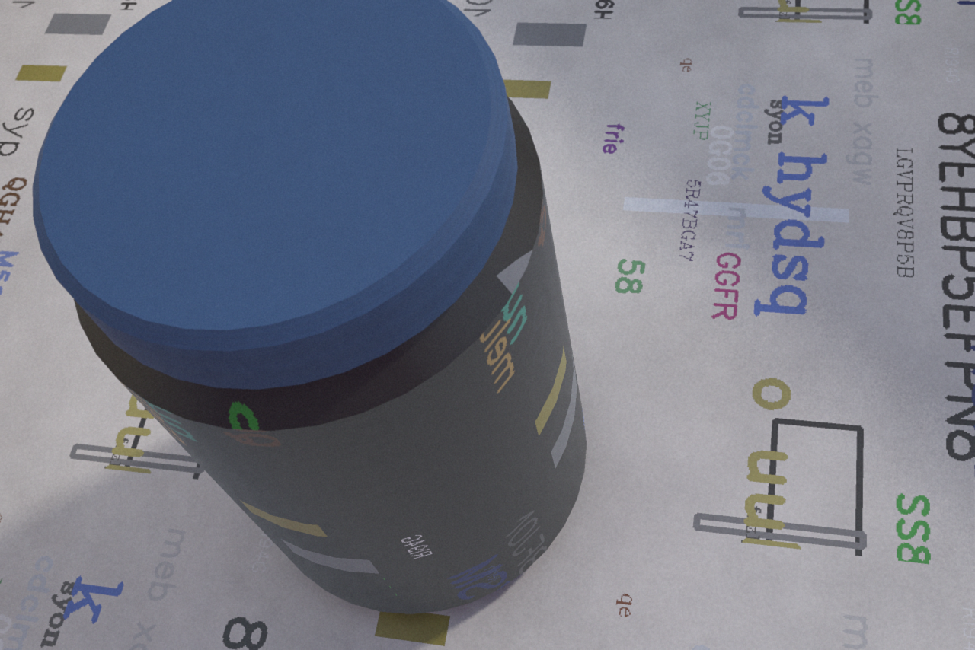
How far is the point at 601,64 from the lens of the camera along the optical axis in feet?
1.033

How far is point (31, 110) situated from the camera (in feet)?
1.113

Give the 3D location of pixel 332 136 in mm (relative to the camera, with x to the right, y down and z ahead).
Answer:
(-22, -26, 155)

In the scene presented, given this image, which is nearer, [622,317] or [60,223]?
[60,223]

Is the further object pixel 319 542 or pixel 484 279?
pixel 319 542

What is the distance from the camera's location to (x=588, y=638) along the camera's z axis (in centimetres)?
23.5

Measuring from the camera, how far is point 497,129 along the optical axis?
15.3cm

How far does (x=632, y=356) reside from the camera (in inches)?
10.52

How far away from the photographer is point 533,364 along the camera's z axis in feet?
0.599

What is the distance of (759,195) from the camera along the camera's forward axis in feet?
0.934

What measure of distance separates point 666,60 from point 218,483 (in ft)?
0.599

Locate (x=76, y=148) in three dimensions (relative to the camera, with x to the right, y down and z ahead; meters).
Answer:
(-0.060, -0.026, 0.161)

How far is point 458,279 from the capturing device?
15.2 cm

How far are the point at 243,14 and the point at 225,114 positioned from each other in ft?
0.065

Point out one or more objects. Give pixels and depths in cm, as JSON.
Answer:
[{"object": "jar", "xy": [328, 282], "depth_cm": 14.3}]

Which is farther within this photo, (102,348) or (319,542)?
(319,542)

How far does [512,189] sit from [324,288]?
0.110 feet

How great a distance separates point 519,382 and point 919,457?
0.368 ft
